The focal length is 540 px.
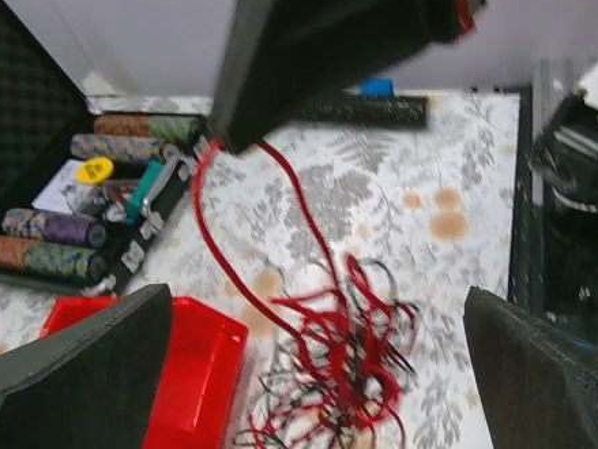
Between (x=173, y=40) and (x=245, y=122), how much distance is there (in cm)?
74.3

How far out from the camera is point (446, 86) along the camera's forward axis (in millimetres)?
759

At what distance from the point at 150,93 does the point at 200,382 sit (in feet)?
2.02

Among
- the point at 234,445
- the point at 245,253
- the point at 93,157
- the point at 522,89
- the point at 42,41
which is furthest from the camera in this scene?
the point at 42,41

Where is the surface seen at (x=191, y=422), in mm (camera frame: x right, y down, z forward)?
(-97, 179, 484)

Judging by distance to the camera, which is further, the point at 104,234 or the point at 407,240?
the point at 104,234

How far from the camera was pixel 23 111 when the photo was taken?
741 mm

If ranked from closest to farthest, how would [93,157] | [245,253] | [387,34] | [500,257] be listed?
[387,34]
[500,257]
[245,253]
[93,157]

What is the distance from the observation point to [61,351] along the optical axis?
9.5 centimetres

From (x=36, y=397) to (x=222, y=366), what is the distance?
1.326 ft

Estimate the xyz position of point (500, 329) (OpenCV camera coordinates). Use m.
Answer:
(0.045, 0.024, 0.117)

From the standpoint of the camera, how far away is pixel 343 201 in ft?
2.05

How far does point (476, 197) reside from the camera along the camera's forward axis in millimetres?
583

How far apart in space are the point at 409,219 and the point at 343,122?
0.19 m

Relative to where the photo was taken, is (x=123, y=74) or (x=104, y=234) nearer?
(x=104, y=234)

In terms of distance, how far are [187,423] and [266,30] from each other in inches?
16.19

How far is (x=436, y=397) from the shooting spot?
0.45 m

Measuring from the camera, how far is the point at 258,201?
2.162ft

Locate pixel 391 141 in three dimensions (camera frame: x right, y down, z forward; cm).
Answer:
(11.8, -10.5, 67.6)

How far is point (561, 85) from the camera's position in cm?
66.7

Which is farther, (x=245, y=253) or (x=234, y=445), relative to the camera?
(x=245, y=253)

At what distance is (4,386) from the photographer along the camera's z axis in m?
0.08

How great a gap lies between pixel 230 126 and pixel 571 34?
2.141 ft
